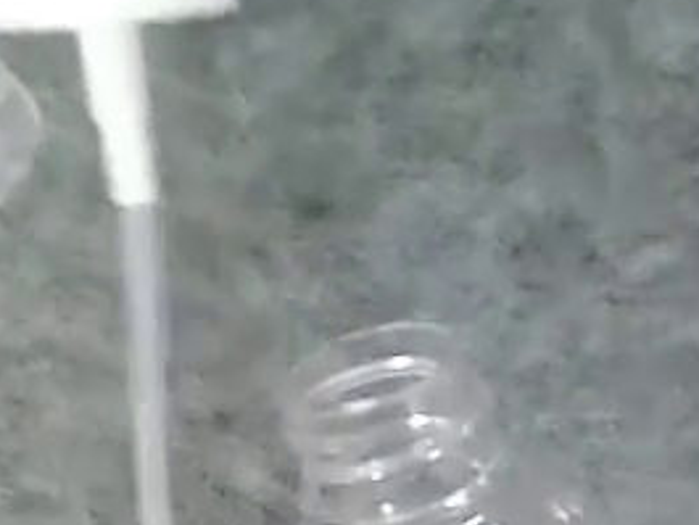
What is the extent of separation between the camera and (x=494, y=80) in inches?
4.96

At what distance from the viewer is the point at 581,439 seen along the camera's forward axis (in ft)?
0.449

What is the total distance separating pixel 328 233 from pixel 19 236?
34 mm

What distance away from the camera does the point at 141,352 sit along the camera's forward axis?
140mm

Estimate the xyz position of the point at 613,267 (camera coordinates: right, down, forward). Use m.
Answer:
(0.029, 0.000, 0.130)

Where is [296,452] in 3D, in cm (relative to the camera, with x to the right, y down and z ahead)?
(-0.6, 2.2, 13.8)

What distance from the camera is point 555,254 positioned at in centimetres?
13.1

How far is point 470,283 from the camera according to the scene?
0.133m

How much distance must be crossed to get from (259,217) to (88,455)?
38 mm

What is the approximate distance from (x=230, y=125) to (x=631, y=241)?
0.148ft

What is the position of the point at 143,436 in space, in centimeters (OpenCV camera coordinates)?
(-2.5, 2.1, 14.3)

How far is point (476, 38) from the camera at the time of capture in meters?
0.125

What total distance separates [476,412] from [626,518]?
25mm

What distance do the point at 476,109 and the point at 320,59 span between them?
0.017 meters

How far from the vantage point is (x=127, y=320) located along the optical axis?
13.9 centimetres

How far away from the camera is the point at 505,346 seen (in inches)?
5.30

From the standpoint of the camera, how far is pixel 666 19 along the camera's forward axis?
4.81 inches

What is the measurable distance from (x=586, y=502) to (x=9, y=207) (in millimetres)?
74
